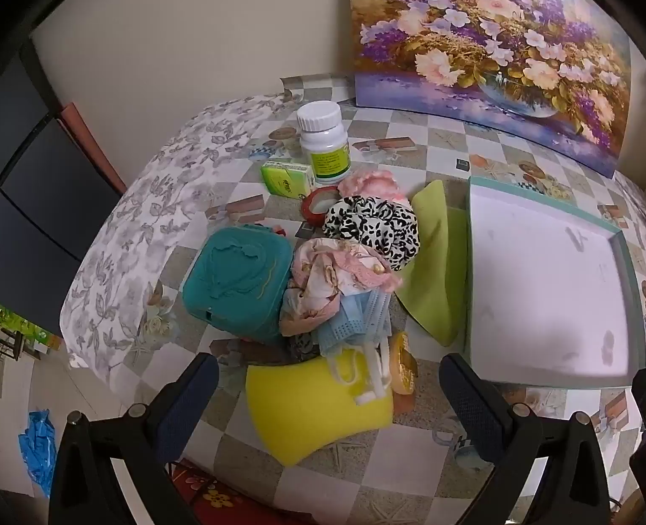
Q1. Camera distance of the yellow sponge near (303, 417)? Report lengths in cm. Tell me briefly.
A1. In this image, the depth of the yellow sponge near (303, 417) is roughly 13.8 cm.

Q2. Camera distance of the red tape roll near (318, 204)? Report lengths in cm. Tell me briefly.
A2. In this image, the depth of the red tape roll near (318, 204) is roughly 31.3 cm.

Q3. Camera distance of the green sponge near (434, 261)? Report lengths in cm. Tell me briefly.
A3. In this image, the depth of the green sponge near (434, 261) is roughly 22.0 cm.

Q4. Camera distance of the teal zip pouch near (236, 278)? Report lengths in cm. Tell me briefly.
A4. In this image, the depth of the teal zip pouch near (236, 278) is roughly 17.4 cm.

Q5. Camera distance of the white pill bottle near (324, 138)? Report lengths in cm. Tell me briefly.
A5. In this image, the depth of the white pill bottle near (324, 138) is roughly 26.8 cm.

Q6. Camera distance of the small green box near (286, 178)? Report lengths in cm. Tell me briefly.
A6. In this image, the depth of the small green box near (286, 178) is roughly 29.5 cm.

